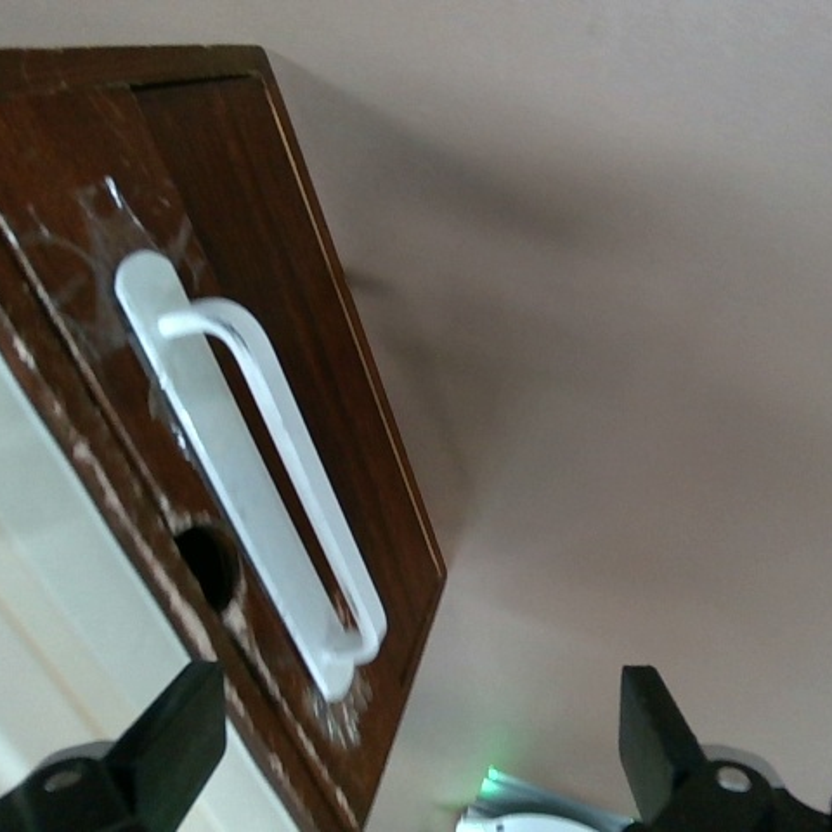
<question>Jaw opening for the white bar handle at (169, 321)?</question>
<answer>About 4.1 centimeters</answer>
<question>What's the distance to the white bar handle at (169, 321) from the camera position?</question>
<answer>About 22.3 centimeters</answer>
<question>Tell me how long the white bar handle at (169, 321) is, end to end.</question>
<answer>About 18.7 centimeters</answer>
